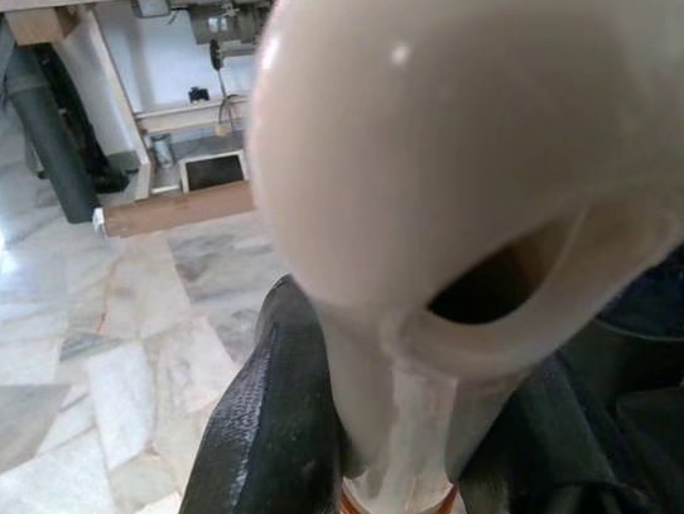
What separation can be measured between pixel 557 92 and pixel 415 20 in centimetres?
1.4

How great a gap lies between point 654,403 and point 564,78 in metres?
0.895

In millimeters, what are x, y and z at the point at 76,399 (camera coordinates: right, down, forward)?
(-593, 319, 1152)

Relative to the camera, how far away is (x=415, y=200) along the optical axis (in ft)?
0.159

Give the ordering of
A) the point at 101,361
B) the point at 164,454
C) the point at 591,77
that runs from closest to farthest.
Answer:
the point at 591,77 < the point at 164,454 < the point at 101,361

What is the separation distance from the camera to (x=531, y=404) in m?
0.060

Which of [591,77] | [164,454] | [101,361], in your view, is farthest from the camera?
[101,361]

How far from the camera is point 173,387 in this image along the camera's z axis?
3.788 ft

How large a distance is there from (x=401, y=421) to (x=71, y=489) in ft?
3.682

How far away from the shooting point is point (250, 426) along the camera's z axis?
57 millimetres

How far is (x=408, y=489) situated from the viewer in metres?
0.077

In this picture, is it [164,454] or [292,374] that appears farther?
[164,454]

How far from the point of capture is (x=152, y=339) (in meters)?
1.297

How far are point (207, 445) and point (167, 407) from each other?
114.8 centimetres

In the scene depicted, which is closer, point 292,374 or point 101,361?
point 292,374

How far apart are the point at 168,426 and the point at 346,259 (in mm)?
1130

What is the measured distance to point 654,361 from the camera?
2.715 ft

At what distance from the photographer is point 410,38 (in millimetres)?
47

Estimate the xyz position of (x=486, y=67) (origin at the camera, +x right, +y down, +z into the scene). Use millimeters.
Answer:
(13, -17, 46)

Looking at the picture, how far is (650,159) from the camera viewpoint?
0.048m

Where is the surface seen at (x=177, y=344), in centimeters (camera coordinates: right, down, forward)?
(-40.4, 21.5, 126.9)

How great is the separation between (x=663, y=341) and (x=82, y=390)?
3.861 feet
